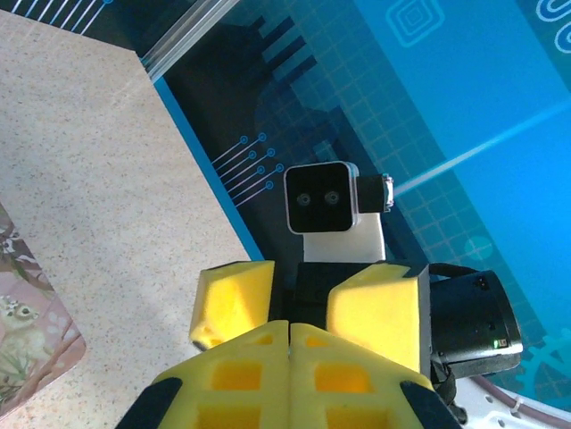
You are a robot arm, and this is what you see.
1. What's the distance to pixel (522, 159) from the camera position? Use centimeters. Round it. Number only.
55
2. What's the distance between pixel (291, 29) and pixel (522, 159)? Use centimeters. Round it. Number only.
47
3. Need depth of pixel (72, 111) from the camera. Use centimeters. Round it. Number only.
51
4. How far do you reckon pixel (72, 111) is from pixel (98, 158)? Use centimeters. Round it. Number only.
8
5. Is distance camera to pixel (469, 113) smaller than 100 centimetres? (yes/no)
yes
6. Estimate the distance between the camera and pixel (98, 158). Use centimeters. Round it. Number only.
51
7. What distance separates pixel (143, 65) from the camera? Use centimeters. Round it. Number only.
72
8. Give me the range from the camera to pixel (258, 322). Use centimeters. Round it. Number only.
17
